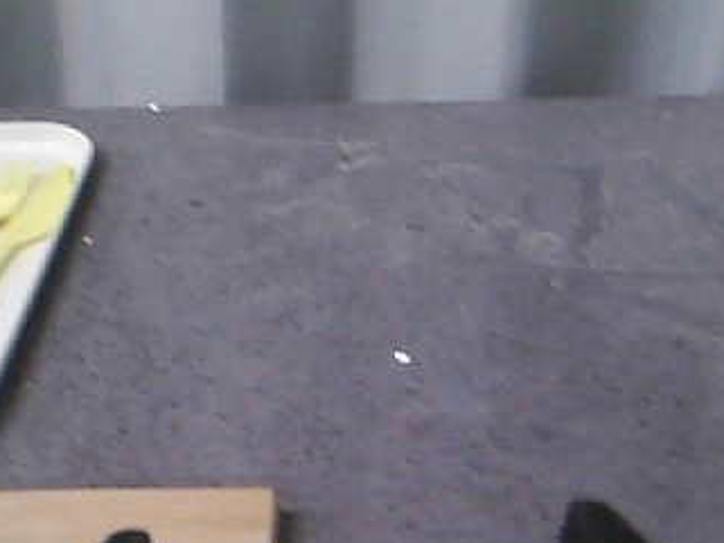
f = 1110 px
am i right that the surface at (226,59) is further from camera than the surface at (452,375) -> yes
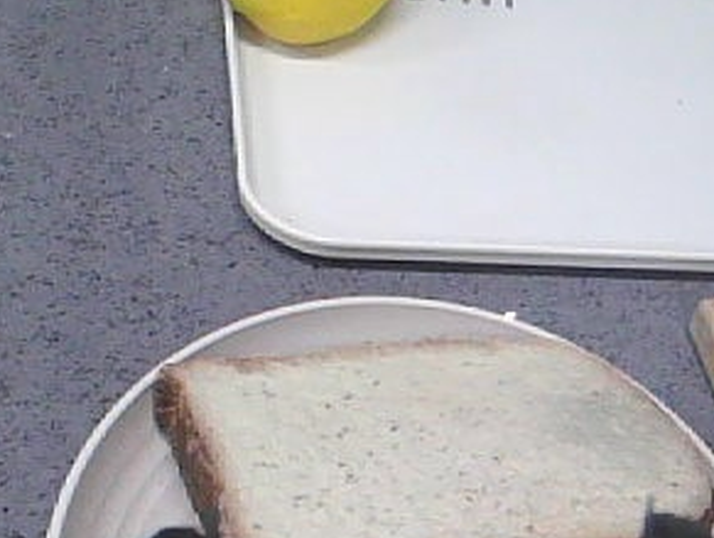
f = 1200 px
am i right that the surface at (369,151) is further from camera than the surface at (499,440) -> yes
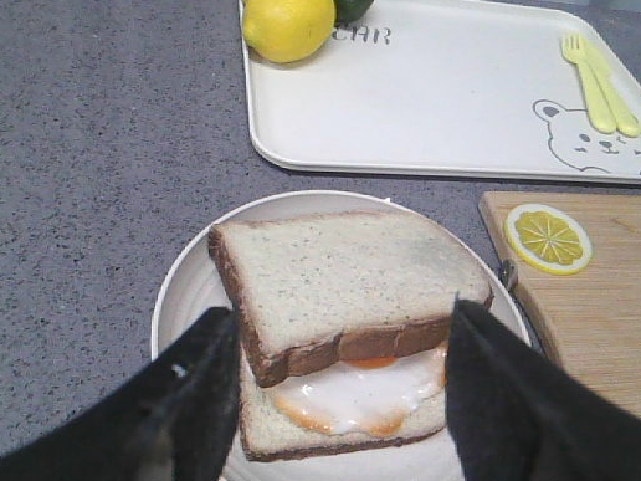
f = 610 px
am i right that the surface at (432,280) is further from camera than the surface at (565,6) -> no
